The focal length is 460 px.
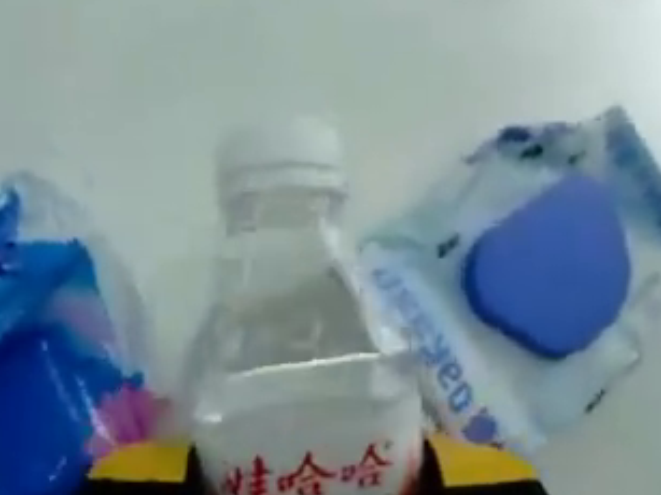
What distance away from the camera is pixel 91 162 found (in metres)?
0.154

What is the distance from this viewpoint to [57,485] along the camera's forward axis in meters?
0.105

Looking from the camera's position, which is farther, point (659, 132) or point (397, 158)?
point (659, 132)

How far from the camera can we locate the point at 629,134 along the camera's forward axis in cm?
21.7

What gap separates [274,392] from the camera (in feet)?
0.264

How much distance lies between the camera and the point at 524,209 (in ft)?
0.619

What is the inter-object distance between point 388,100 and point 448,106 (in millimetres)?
32

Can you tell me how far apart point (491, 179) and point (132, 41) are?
169 millimetres

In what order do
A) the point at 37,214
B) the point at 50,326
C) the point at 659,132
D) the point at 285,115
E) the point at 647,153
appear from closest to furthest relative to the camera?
the point at 50,326 < the point at 37,214 < the point at 285,115 < the point at 647,153 < the point at 659,132

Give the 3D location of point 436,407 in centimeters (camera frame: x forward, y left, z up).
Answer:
(14.1, -3.5, -5.2)

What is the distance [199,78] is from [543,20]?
9.18 inches

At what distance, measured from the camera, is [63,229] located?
0.474ft

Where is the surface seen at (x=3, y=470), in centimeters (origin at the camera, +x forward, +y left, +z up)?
(10.0, 9.8, -6.8)

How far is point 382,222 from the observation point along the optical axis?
0.179m

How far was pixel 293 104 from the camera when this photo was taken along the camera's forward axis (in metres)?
0.184

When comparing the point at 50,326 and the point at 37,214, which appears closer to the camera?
the point at 50,326

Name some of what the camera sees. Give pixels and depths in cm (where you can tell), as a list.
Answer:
- clear water bottle [296, 388]
- wipes pack [539, 280]: 17.9 cm
- white table [248, 22]: 19.1 cm

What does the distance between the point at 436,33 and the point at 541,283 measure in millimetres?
140
